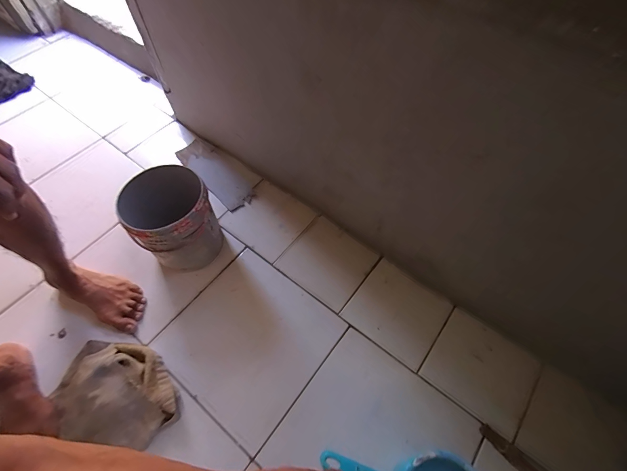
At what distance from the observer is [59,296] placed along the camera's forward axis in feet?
2.18

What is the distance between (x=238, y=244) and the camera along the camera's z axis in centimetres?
80.0

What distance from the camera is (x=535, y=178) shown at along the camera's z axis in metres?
0.45

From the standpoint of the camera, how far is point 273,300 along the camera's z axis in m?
0.72

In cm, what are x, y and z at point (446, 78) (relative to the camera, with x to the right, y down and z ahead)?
(17.4, -20.6, 42.0)

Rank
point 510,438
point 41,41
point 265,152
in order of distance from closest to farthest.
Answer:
1. point 510,438
2. point 265,152
3. point 41,41

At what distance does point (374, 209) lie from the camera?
0.72 metres

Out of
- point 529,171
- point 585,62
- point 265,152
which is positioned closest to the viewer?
point 585,62

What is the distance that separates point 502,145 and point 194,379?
698 mm

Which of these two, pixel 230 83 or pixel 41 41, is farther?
pixel 41 41

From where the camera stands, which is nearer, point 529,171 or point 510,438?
point 529,171

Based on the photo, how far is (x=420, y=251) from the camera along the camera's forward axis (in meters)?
0.71

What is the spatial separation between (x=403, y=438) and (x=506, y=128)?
0.55 metres

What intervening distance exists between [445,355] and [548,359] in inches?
7.71

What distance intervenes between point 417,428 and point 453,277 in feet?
1.03

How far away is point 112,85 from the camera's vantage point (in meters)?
1.34

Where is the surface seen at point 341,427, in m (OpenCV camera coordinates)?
(0.054, 0.369, 0.585)

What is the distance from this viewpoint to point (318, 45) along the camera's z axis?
51.2cm

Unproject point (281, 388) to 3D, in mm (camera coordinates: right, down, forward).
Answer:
(-68, 322, 638)

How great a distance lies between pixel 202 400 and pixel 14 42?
169.1 centimetres

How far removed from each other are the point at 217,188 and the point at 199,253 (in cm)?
23.9

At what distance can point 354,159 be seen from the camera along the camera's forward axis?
654mm

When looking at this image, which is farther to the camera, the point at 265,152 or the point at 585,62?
the point at 265,152
